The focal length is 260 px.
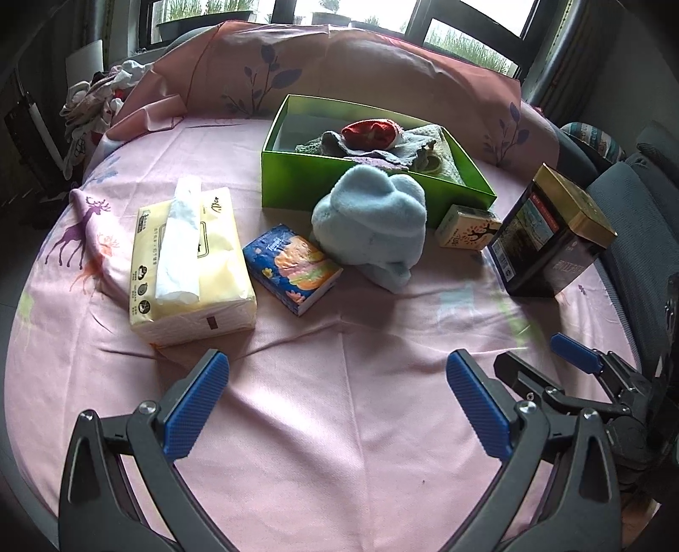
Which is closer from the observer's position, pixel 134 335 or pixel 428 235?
pixel 134 335

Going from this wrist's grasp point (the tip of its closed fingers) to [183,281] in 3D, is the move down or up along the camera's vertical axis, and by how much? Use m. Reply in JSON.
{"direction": "up", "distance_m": 0.033}

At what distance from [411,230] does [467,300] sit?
124mm

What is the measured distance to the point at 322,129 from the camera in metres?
0.374

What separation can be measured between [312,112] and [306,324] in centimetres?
33.2

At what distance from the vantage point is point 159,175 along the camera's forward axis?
0.865ft

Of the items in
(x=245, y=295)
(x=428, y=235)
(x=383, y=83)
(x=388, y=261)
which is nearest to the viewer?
(x=245, y=295)

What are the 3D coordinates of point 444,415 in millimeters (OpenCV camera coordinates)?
(83, 111, 176)

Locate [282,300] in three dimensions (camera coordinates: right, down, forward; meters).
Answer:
(-0.047, 0.019, 0.204)

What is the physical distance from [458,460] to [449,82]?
26.24 inches

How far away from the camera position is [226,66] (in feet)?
1.161

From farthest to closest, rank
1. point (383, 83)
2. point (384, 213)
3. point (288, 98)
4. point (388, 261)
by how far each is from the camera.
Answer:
point (383, 83) > point (288, 98) > point (388, 261) > point (384, 213)

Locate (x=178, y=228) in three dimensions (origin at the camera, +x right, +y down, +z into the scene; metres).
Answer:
(-0.114, -0.034, 0.155)

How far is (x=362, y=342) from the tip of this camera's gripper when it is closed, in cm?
7.7

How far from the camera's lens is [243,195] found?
27.5 centimetres

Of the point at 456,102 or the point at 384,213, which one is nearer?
the point at 384,213

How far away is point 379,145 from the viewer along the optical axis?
26.1 centimetres

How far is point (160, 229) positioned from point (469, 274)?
12.21 inches

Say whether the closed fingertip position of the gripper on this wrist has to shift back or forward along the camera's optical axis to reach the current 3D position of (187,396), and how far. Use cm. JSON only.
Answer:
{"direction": "back", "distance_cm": 5.8}

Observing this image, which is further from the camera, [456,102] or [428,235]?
[456,102]

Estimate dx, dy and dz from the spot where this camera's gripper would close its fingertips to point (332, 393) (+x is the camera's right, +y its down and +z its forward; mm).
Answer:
(-6, 49, 44)

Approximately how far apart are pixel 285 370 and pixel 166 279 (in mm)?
104

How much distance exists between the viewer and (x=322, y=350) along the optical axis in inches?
7.61

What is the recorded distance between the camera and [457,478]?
0.469 feet

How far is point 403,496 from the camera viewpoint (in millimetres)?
133

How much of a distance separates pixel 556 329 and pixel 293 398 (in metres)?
0.338

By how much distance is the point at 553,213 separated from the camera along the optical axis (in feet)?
0.668
